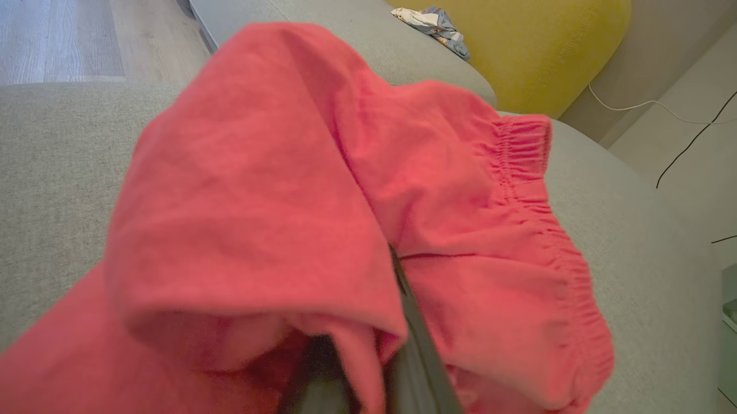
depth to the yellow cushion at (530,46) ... 76.2 cm
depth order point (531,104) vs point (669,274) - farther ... point (531,104)
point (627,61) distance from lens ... 83.6 cm
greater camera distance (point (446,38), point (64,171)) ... point (446,38)
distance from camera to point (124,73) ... 85.8 cm
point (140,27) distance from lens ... 110.0 cm
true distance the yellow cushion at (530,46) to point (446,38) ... 22.7 cm
